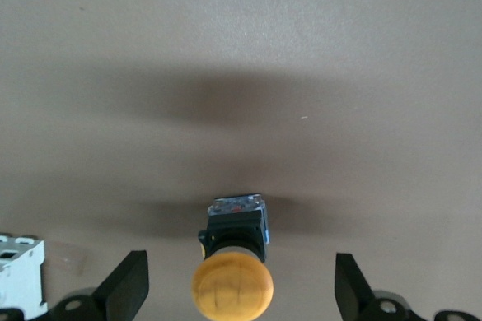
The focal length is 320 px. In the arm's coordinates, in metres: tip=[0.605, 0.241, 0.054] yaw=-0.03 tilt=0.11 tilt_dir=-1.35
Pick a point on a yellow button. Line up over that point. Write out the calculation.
Yellow button: pixel (231, 281)
Spot straight below the gripper: (244, 261)
Offset right in the picture ≈ -0.005 m
Offset up in the picture ≈ 0.003 m
Picture right, in the arm's axes = (cos(yaw), sin(yaw)) = (cos(-0.03), sin(-0.03)) = (1.000, -0.030)
Picture up, in the arm's axes = (-sin(yaw), cos(yaw)) = (0.030, 1.000)
Move = offset right * picture right + offset up * picture up = -0.005 * (1.000, -0.030) + 0.003 * (0.030, 1.000) = (-0.005, 0.003) m
Target = tip + move = (0.605, 0.241) + (-0.005, 0.003) = (0.600, 0.244) m
Length of the move = sqrt((-0.005)^2 + 0.003^2) = 0.006 m
Lined up to begin with (within 0.02 m)? 0.006 < 0.02, so yes
